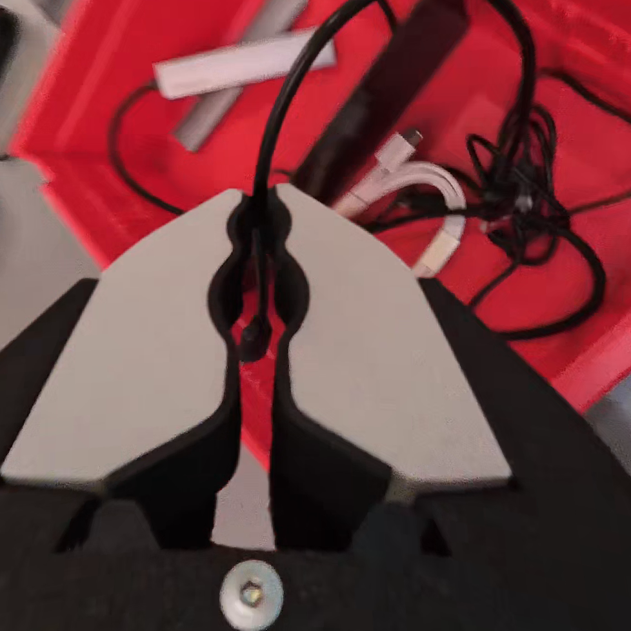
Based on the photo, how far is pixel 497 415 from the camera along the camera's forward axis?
0.250 feet

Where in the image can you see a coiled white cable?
(444, 180)

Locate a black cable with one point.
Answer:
[319,43]

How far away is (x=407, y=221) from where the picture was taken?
0.268 meters

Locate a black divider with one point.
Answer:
[399,77]

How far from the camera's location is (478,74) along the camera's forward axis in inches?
10.21

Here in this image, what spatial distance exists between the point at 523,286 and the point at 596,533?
222 millimetres

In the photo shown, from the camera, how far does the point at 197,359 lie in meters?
0.079

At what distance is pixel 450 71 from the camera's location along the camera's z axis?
0.264 metres

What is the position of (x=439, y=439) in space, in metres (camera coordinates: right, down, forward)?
(0.015, 0.015, 0.073)

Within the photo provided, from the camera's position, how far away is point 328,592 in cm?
5.4

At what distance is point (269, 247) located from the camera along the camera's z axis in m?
0.125

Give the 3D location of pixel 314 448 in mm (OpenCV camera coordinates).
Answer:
(-1, 16, 72)

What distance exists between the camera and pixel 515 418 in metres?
0.076
